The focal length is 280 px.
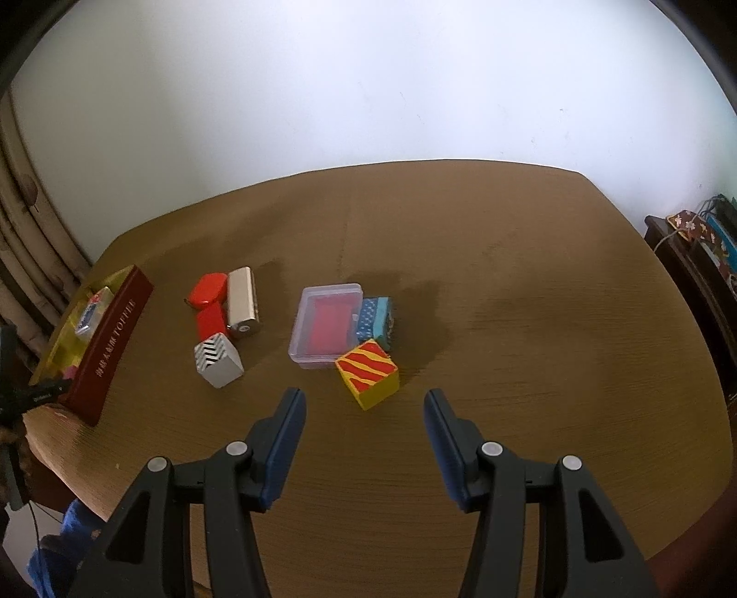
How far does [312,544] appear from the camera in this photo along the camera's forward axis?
0.433ft

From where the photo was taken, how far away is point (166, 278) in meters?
0.349

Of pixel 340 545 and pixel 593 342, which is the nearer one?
pixel 340 545

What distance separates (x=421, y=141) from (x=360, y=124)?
0.112 meters

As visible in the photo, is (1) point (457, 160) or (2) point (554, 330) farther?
(1) point (457, 160)

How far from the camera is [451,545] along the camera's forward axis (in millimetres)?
121

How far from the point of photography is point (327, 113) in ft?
1.290

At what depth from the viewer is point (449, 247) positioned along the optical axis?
0.931ft

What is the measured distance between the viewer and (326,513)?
146 mm

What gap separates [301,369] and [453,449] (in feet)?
0.531

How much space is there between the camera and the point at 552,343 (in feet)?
0.635

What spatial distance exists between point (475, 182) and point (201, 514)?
0.512 metres

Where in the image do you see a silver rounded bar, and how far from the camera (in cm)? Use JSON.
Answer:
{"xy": [242, 303], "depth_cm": 25.0}

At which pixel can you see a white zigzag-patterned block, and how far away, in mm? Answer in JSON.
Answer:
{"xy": [216, 363], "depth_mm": 199}

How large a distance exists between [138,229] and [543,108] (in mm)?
961

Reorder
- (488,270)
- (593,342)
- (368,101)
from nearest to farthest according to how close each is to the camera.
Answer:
(593,342), (488,270), (368,101)

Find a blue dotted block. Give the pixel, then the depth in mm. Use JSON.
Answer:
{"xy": [378, 317], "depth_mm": 206}

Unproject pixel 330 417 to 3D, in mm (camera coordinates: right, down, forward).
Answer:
(-24, 69, 189)

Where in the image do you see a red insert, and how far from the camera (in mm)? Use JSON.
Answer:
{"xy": [327, 326], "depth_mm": 222}

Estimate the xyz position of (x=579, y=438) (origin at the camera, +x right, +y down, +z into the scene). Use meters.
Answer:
(0.150, 0.083, 0.142)

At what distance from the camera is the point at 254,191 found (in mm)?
484
